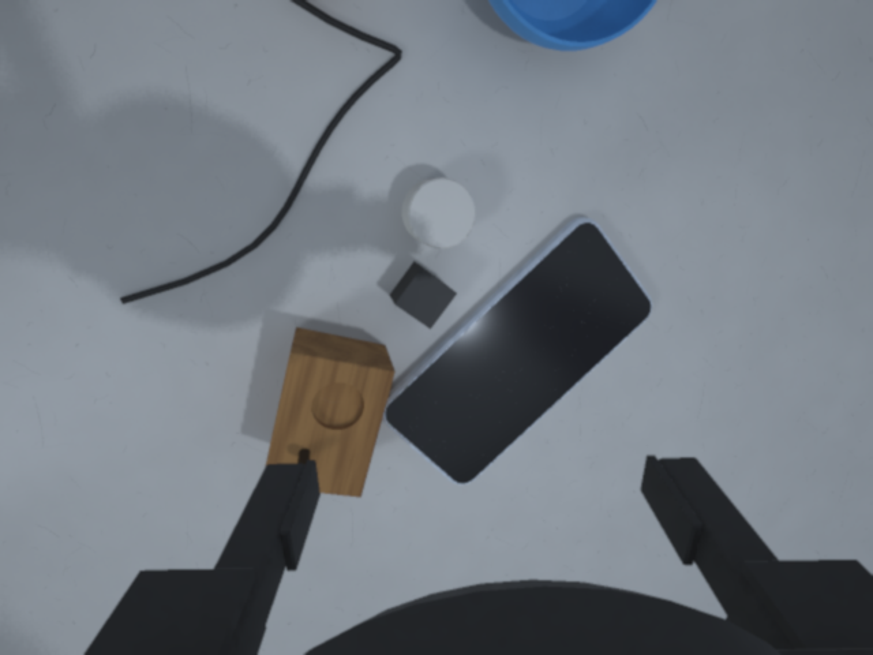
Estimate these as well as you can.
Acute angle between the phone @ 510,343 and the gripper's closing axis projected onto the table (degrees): 41 deg
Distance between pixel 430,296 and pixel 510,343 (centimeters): 5.6 centimeters
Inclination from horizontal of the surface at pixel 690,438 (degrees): 0 deg
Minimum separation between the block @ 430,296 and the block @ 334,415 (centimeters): 2.2 centimeters
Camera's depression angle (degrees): 70 deg
